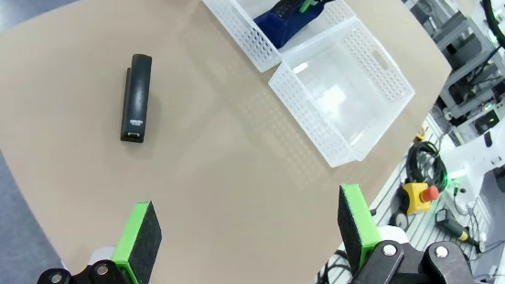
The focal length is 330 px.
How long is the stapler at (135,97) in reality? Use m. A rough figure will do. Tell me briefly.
The real-world length of the stapler at (135,97) comes to approximately 0.12 metres.
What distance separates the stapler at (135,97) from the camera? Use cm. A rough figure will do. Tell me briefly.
In camera coordinates, the stapler at (135,97) has a depth of 43 centimetres.
